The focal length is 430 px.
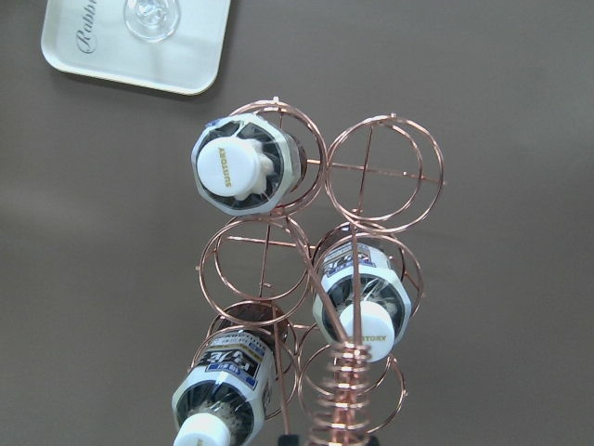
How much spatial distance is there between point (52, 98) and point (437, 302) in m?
0.54

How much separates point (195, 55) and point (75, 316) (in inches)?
14.22

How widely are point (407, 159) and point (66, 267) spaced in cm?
44.9

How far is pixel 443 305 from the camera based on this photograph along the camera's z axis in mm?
530

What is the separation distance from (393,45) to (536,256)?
0.31 metres

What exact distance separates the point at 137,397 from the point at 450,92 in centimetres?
54.5

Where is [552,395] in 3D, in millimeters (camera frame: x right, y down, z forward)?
(314, 209, 528)

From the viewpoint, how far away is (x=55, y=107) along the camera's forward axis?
53.9cm

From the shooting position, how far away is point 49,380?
556mm

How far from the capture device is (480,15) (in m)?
0.51

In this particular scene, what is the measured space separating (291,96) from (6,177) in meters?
0.38

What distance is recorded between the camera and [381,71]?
0.52 m

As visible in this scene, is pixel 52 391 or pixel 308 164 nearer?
pixel 308 164

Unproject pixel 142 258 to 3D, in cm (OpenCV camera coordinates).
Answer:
(-19.5, 4.2, 54.5)

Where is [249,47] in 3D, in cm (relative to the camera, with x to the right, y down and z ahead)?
(-5.9, -21.7, 52.7)

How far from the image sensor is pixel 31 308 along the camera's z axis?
1.813 feet

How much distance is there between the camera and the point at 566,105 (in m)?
0.51

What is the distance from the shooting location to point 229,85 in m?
0.53

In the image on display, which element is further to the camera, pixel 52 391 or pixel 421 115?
pixel 52 391

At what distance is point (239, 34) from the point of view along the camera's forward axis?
526mm
